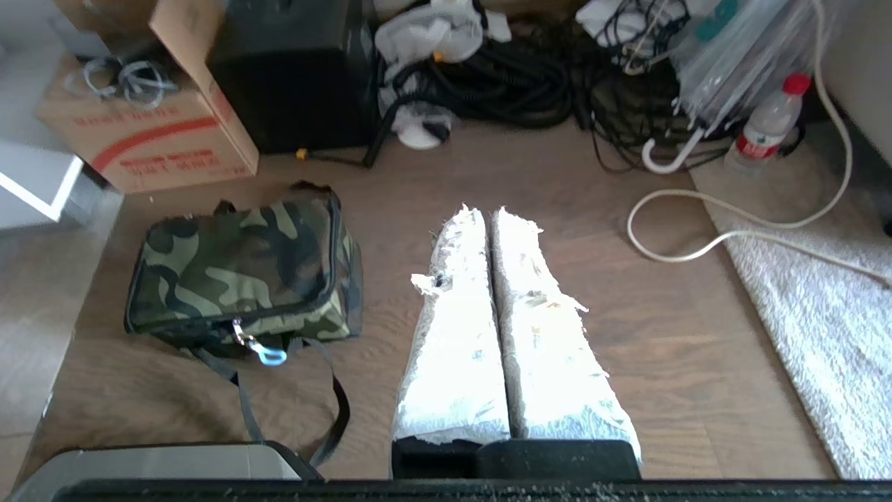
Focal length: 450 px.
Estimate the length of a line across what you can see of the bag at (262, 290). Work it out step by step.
Real size ≈ 30.7 cm
Edges: (181, 217), (321, 344)
Apparent size = sqrt((321 - 181)^2 + (344 - 217)^2) = 189 px
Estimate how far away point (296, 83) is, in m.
0.870
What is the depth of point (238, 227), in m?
0.707
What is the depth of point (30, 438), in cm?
75.7
